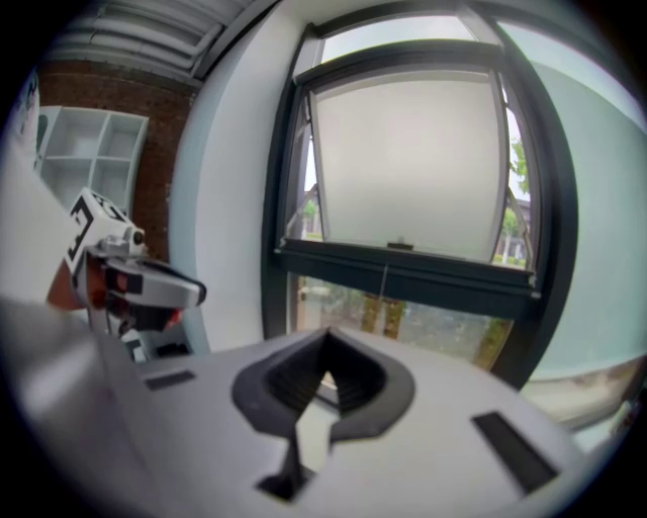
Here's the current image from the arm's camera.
Seen from the camera, the spot at column 286, row 157 lies at a depth of 21 inches.
The z-distance from the camera to the blind near column 405, row 161 is 20 inches.
The spot at column 424, row 241 and the spot at column 461, row 295 are 14 inches apart.
Looking through the camera, the spot at column 463, row 201 is about 18 inches away.
From the look of it, the spot at column 368, row 134 is 21 inches from the camera.
The camera depth at the spot at column 204, row 309 is 16 inches.
The depth of the spot at column 334, row 231 is 32 inches.
The estimated depth of the spot at column 424, row 241 from the camera is 23 inches.
